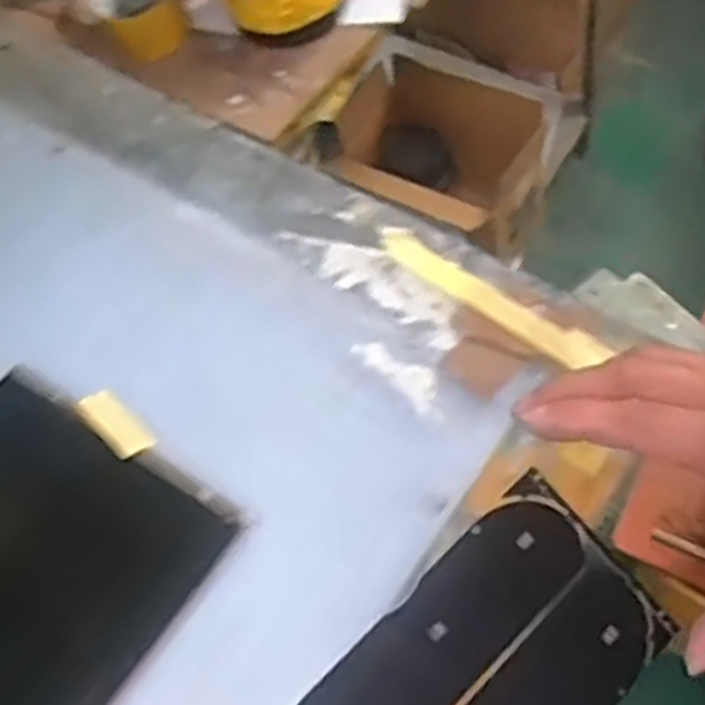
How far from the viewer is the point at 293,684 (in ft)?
1.88

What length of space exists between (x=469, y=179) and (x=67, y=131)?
810mm

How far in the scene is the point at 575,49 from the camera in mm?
1664

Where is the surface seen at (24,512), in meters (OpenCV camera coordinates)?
(-0.349, 0.169, 1.065)

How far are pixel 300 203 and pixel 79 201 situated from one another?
180 mm

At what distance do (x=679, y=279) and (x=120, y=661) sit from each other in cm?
119.4

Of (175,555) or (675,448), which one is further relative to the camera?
(175,555)

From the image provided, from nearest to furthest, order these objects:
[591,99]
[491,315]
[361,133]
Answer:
1. [491,315]
2. [361,133]
3. [591,99]

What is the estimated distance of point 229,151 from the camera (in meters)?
0.79

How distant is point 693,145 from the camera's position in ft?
5.75

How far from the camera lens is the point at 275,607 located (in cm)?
58.4

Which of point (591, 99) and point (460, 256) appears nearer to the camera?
point (460, 256)

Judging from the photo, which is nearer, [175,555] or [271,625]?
[271,625]

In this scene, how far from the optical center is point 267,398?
2.180 feet

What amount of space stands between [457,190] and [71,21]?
74.5 centimetres

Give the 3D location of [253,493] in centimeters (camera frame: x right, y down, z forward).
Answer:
(-6.3, 9.0, 62.8)

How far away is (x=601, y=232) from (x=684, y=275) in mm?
179

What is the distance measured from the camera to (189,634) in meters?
0.58

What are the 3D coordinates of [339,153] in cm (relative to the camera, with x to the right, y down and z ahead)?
(-2.0, -30.3, 144.4)

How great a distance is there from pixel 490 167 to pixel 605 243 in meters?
0.40

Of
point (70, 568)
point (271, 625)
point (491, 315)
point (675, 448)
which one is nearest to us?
point (675, 448)

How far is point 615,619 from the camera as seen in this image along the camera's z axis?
0.39m

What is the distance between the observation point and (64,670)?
1.07 m
